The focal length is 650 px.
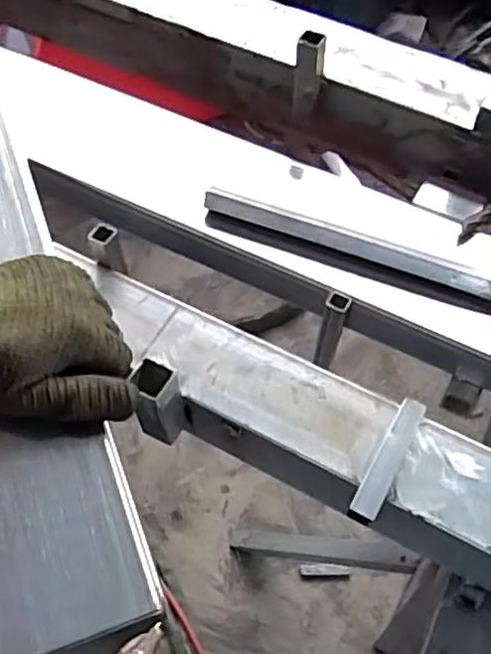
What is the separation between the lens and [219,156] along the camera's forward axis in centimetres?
76.3

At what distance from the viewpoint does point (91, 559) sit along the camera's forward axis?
1.249ft

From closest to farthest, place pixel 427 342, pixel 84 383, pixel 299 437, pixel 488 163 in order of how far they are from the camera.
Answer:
1. pixel 84 383
2. pixel 299 437
3. pixel 427 342
4. pixel 488 163

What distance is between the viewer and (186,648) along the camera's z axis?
1.038 m

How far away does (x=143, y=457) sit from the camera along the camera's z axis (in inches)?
49.51

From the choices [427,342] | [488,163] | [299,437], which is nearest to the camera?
[299,437]

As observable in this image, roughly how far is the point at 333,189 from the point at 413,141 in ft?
0.365

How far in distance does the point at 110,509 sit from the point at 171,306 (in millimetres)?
225

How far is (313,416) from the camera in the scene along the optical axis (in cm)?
51.6

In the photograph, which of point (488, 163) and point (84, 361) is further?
point (488, 163)

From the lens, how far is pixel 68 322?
423 mm

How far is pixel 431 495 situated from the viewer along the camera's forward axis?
47.6cm

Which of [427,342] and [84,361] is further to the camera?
[427,342]

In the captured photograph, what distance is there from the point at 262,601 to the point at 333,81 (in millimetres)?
864

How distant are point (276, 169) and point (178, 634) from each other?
2.530ft

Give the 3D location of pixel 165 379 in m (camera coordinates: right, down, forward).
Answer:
(-0.061, 0.042, 0.494)

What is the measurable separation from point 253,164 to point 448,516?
1.482ft

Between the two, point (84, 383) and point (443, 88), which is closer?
point (84, 383)

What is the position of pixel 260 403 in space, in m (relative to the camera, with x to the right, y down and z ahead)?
(0.013, 0.064, 0.524)

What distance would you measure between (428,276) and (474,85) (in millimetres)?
248

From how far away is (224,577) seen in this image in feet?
3.743

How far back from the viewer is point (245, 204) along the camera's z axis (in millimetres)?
671

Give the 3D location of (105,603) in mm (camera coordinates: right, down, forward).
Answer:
(-81, 162, 366)
